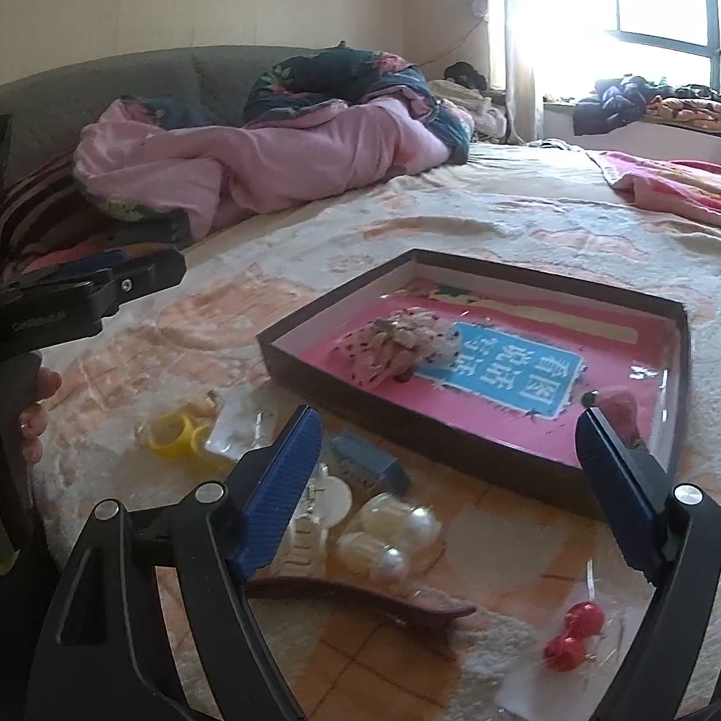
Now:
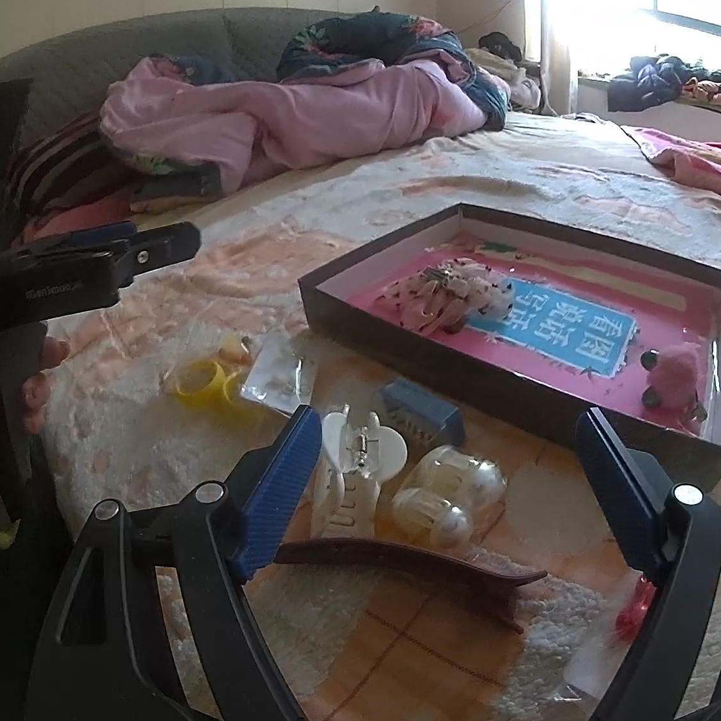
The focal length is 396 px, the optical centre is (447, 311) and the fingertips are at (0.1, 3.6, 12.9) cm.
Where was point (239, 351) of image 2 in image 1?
[205, 405]
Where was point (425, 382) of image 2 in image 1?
[375, 431]
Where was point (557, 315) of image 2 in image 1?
[503, 358]
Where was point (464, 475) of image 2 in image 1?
[400, 521]
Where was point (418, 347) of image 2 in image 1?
[365, 400]
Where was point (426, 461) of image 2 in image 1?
[366, 508]
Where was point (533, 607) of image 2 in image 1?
[469, 637]
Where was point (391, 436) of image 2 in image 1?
[337, 486]
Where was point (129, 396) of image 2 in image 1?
[108, 446]
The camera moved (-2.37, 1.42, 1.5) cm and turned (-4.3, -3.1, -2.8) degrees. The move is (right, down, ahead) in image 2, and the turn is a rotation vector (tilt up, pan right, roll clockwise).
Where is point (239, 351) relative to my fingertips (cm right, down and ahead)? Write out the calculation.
Same point in image 1: (205, 405)
Lens distortion: too large to triangulate
Depth ≈ 23.8 cm
Right of the camera ≈ -14.0 cm
Down from the camera ≈ 2.7 cm
From the fingertips = (right, down, depth) - fingertips = (-14.0, 2.7, 23.8) - (0.1, 3.6, 12.9) = (-14.1, -0.9, 10.9) cm
Is that point where the fingertips would close? no
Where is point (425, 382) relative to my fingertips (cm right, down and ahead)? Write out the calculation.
Same point in image 1: (375, 431)
Lens distortion: too large to triangulate
Depth ≈ 24.0 cm
Right of the camera = (x - centre x) · depth / focal length = (425 - 447) · 24.0 / 396 = -1.3 cm
Down from the camera = (y - centre y) · depth / focal length = (382 - 311) · 24.0 / 396 = 4.3 cm
From the fingertips = (right, down, depth) - fingertips = (-1.3, 4.3, 24.0) - (0.1, 3.6, 12.9) = (-1.4, 0.7, 11.1) cm
Is that point where the fingertips would close? no
